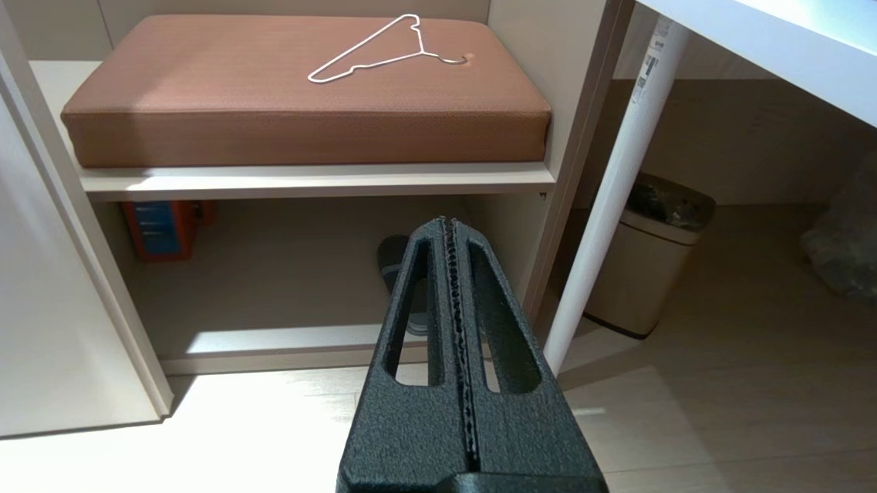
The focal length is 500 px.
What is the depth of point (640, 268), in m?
0.971
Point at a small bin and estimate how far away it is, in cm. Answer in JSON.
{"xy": [668, 212], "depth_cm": 91.5}
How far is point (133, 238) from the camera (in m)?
1.056
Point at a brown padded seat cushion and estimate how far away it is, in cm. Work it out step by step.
Position in the image: (198, 98)
Edge pixels: (76, 92), (532, 84)
Apparent size = √((532 - 76)² + (92 - 84)²) = 456 px
Actual size ≈ 67.1 cm
Distance from the camera = focal length × actual size / apparent size = 500 × 67.1 / 456 = 73.6 cm
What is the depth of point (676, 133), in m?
1.307
